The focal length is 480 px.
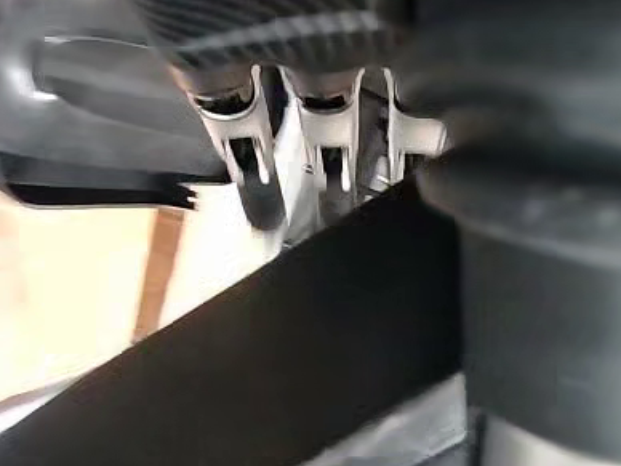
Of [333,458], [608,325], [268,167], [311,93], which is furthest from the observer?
[268,167]

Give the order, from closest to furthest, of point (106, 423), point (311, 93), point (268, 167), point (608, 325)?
point (608, 325), point (106, 423), point (311, 93), point (268, 167)

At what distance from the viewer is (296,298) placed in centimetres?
10.7

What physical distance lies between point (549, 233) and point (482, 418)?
0.027 meters

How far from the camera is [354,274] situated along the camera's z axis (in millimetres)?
104

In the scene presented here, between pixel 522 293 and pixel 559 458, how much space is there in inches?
0.74

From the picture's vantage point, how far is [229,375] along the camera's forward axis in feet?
0.334

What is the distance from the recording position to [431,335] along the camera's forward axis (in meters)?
0.090

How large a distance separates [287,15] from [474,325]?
0.056m

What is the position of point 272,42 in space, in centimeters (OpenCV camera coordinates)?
(-0.6, -3.2, 8.7)

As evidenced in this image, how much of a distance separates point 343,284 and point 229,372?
0.031 m

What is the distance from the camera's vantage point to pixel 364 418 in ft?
0.278

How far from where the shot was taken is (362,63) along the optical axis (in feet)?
0.290

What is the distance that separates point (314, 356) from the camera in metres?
0.097

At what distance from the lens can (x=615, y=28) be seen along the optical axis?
4.5 cm

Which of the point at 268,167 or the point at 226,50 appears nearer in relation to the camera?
the point at 226,50

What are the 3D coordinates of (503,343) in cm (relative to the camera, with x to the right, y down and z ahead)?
(2.3, 1.3, 5.5)

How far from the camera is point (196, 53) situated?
0.094m

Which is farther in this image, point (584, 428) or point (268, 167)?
point (268, 167)

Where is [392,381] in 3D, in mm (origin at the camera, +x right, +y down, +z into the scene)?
(15, 28, 87)

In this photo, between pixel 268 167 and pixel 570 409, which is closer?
pixel 570 409

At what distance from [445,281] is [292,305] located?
34mm
